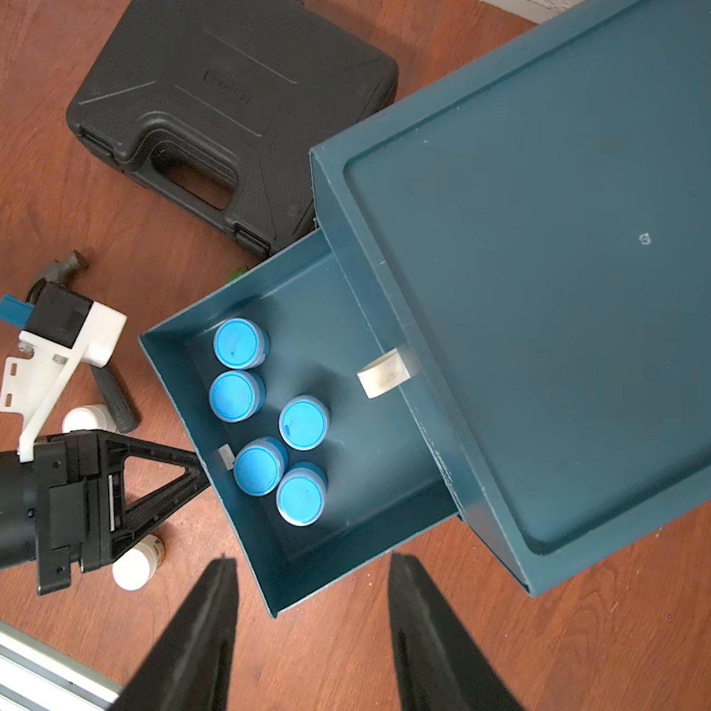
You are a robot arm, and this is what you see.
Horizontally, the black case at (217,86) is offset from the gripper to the left.
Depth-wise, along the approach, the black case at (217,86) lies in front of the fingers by 0.323 m.
